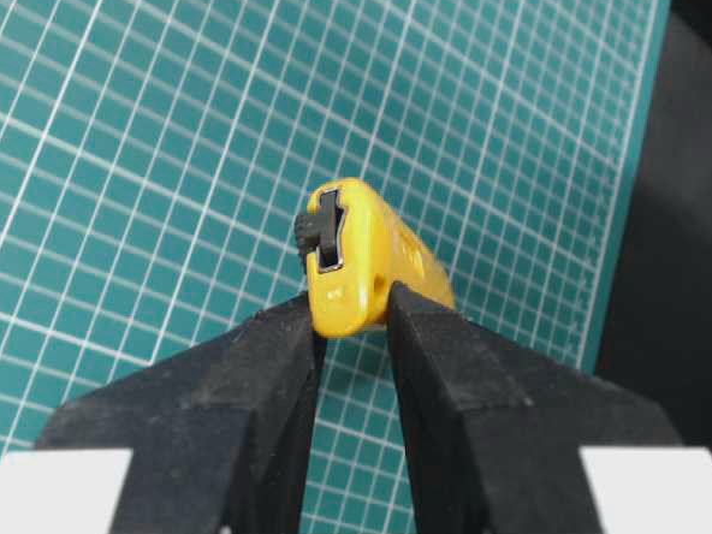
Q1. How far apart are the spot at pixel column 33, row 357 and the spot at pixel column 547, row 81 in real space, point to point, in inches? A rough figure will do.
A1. 8 inches

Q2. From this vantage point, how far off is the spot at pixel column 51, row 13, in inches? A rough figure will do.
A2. 8 inches

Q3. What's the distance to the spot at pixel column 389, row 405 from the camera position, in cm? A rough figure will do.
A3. 26 centimetres

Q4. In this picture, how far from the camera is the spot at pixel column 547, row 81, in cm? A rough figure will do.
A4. 31 centimetres

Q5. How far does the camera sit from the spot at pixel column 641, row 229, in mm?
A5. 349 millimetres

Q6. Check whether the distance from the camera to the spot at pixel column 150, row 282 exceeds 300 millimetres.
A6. no

